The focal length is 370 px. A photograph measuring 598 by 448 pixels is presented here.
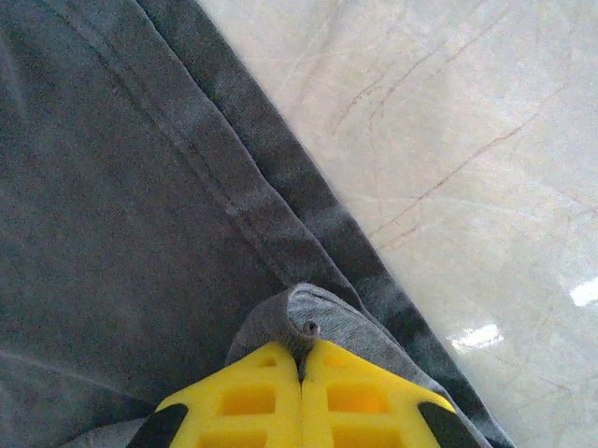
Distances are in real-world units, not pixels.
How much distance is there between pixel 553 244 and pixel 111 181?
155 millimetres

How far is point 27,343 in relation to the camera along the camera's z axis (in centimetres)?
17.7

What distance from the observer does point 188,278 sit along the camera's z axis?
5.84 inches

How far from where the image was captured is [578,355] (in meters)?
0.120

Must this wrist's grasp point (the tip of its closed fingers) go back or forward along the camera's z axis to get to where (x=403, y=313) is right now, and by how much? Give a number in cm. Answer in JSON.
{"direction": "forward", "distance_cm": 3.7}

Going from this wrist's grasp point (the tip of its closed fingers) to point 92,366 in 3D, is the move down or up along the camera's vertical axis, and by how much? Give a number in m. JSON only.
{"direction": "down", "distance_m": 0.032}

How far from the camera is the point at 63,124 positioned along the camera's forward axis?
13.9 cm

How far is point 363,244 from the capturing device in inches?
4.93

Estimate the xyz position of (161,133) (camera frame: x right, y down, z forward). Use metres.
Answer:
(-0.048, -0.033, 0.130)

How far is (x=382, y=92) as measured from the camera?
0.109 metres

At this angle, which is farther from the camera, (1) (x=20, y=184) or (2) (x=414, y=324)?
(1) (x=20, y=184)

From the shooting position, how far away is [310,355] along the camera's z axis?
0.082m

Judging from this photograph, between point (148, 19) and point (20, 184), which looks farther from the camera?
point (20, 184)

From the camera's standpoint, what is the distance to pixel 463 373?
13.3 cm

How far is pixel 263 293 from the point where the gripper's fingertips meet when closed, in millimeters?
51

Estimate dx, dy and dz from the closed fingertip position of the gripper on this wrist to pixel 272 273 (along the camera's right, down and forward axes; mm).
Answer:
(-10, -17, 44)

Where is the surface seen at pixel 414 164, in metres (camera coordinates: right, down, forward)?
(0.037, -0.019, 0.113)

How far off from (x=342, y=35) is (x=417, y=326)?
0.098m

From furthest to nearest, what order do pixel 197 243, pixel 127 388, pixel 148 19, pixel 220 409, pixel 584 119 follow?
pixel 127 388 → pixel 197 243 → pixel 148 19 → pixel 584 119 → pixel 220 409

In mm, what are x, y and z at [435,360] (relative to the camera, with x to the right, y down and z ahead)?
(51, 49, 132)

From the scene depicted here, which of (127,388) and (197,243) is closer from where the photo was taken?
(197,243)

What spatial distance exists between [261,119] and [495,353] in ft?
0.373

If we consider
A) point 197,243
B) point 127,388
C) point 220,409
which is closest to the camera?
point 220,409

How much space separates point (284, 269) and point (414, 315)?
0.160ft

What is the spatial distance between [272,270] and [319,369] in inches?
2.52

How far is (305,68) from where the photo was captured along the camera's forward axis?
112 millimetres

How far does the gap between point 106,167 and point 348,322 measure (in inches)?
4.22
